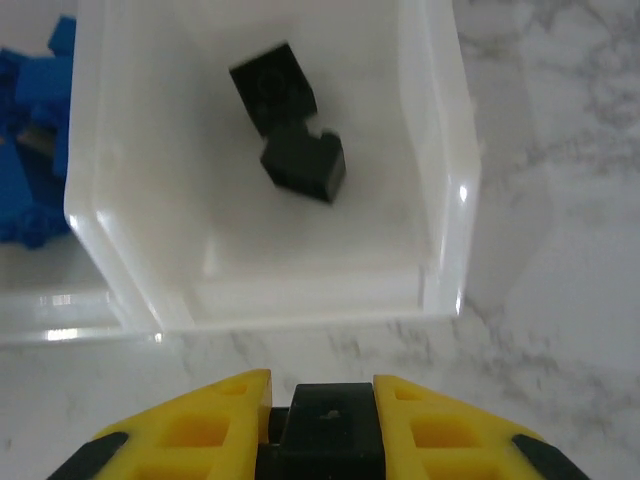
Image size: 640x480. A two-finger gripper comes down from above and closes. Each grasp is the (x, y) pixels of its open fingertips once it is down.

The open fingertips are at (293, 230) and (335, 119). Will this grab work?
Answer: Yes

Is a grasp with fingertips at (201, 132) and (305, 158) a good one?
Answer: No

